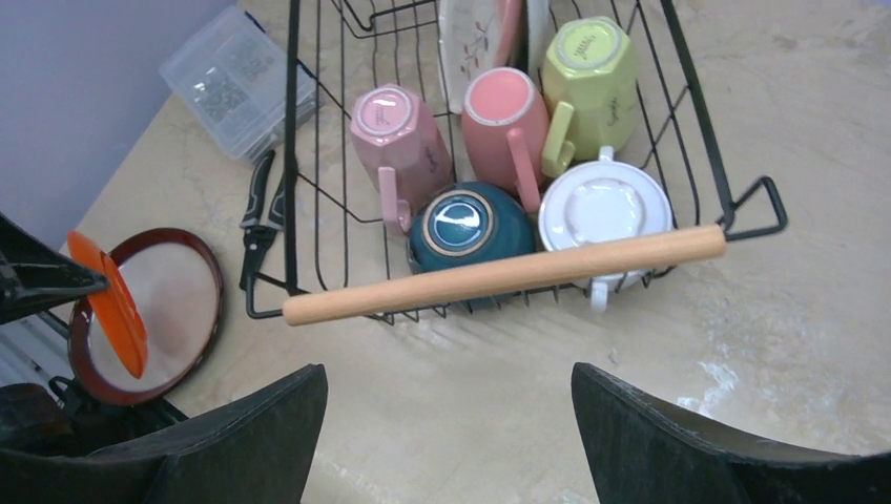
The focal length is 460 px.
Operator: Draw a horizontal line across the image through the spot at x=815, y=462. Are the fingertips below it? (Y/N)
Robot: N.
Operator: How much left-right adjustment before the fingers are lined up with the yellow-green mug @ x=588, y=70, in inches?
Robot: It comes to 4.3 in right.
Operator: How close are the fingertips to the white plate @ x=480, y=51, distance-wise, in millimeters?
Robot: 377 mm in a straight line.
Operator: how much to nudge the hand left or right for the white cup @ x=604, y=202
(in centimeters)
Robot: I'd say 13.0 cm right.
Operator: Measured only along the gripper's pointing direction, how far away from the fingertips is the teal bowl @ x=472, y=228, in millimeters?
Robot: Approx. 212 mm.
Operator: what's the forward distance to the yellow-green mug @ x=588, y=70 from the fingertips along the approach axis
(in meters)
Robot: I'd say 0.269 m.
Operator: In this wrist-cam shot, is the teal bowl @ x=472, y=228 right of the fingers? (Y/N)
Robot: Y
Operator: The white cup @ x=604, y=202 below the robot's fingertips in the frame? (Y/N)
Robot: N.
